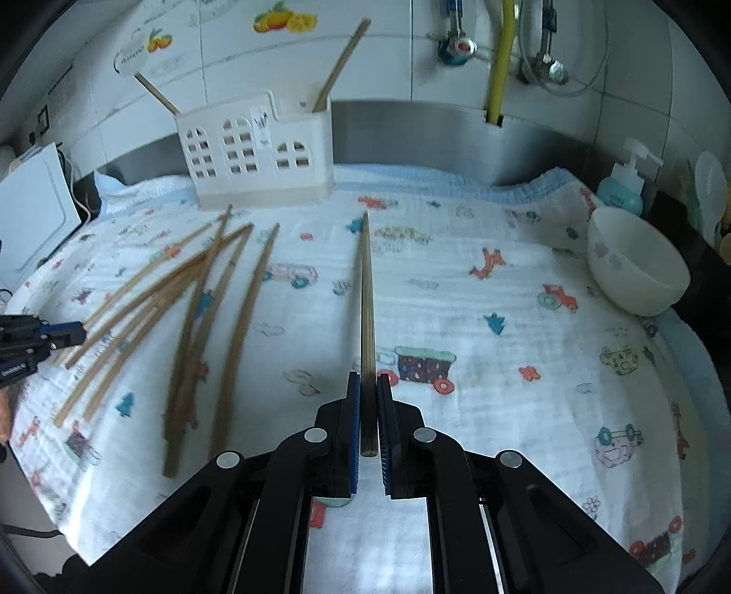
Work out which of pixel (271, 301) and pixel (437, 368) is closer to the camera.
=> pixel (437, 368)
How far apart are pixel (271, 301) and pixel (332, 236) in real space, point to point (millimeters)?
=> approx. 93 millimetres
Pixel (483, 462) and pixel (194, 426): distance (millimeters)?
=> approx. 145 millimetres
